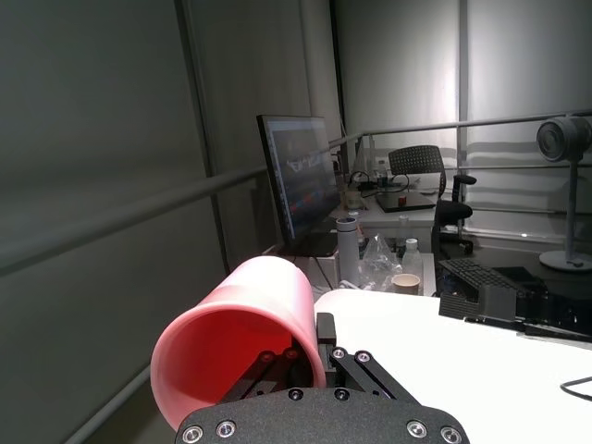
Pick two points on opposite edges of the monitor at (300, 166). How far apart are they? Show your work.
Real size ≈ 35.9 cm
Edge pixels: (290, 116), (313, 226)
Apparent size = √((313 - 290)² + (226 - 116)²) = 112 px
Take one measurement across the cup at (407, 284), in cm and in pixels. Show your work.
Real size ≈ 6.5 cm
Edge pixels: (393, 284), (418, 284)
Apparent size = 418 - 393 = 25 px
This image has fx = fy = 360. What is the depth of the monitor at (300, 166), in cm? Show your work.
Distance = focal length × real size / apparent size = 360 × 35.9 / 112 = 115.4 cm
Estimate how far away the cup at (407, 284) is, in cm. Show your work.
Distance = focal length × real size / apparent size = 360 × 6.5 / 25 = 93.6 cm
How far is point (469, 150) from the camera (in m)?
2.841
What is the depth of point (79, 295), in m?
0.833
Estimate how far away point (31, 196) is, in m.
0.750
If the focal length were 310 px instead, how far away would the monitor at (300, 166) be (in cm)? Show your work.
Distance = focal length × real size / apparent size = 310 × 35.9 / 112 = 99.4 cm
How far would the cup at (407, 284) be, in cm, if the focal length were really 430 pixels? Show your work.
Distance = focal length × real size / apparent size = 430 × 6.5 / 25 = 111.8 cm
